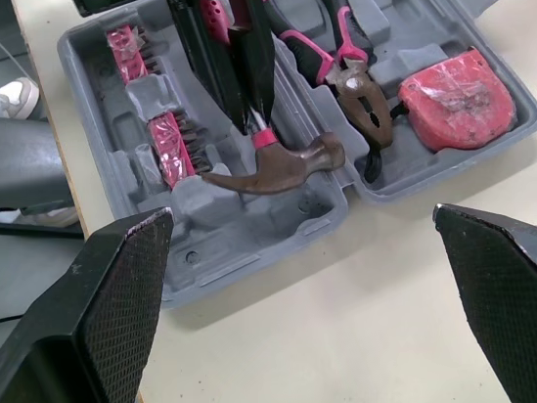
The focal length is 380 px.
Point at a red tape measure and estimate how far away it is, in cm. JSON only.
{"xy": [456, 100], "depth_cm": 22.2}
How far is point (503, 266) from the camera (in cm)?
7.3
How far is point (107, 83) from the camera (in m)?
0.261
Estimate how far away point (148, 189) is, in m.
0.227
